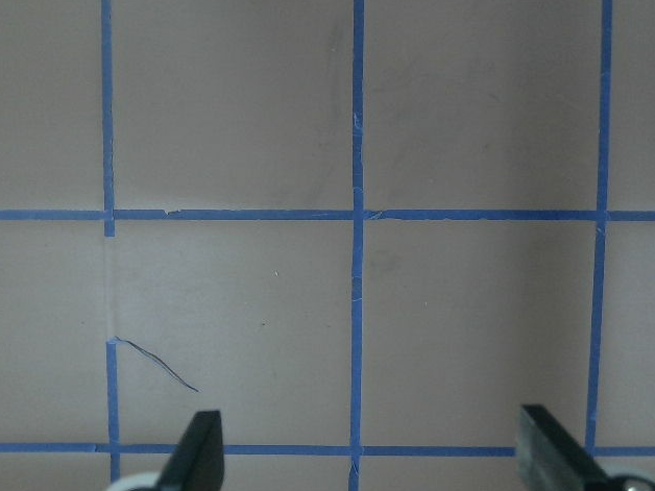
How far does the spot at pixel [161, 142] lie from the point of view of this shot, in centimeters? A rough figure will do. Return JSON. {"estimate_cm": 47}
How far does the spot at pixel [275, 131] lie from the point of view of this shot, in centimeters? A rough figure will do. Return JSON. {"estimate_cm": 47}
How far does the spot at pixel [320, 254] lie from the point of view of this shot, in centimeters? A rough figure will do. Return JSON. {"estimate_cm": 48}
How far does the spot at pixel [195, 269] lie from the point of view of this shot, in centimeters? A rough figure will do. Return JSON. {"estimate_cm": 48}
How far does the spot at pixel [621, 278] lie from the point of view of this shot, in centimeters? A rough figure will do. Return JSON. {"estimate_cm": 48}
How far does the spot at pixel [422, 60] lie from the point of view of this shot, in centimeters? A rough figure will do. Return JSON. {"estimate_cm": 46}
